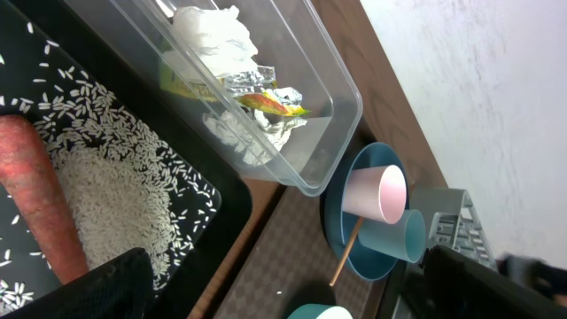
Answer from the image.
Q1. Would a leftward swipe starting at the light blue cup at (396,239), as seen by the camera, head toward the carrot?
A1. yes

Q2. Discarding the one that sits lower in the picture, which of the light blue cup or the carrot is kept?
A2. the carrot

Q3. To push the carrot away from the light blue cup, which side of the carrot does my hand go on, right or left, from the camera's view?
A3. right

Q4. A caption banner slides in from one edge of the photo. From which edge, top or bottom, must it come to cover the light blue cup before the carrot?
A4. bottom

